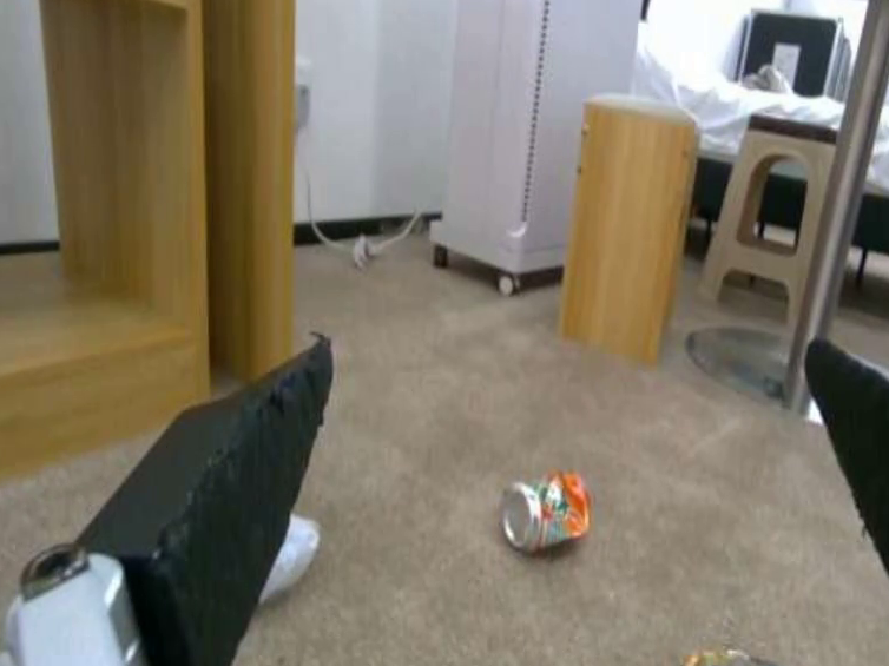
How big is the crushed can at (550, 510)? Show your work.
Actual size ≈ 10.3 cm
Opposite edges: (502, 523), (590, 500)
Size in pixels = √((590 − 502)² + (523 − 500)²) = 91 px
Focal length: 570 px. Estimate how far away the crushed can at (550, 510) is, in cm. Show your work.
Depth = focal length × actual size ÷ size in pixels = 570 × 10.3 ÷ 91 = 64.5 cm
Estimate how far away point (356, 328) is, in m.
1.12
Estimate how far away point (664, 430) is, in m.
0.95
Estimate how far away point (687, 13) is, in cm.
416.2
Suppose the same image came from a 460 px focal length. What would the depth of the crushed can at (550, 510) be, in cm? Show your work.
Depth = focal length × actual size ÷ size in pixels = 460 × 10.3 ÷ 91 = 52.1 cm
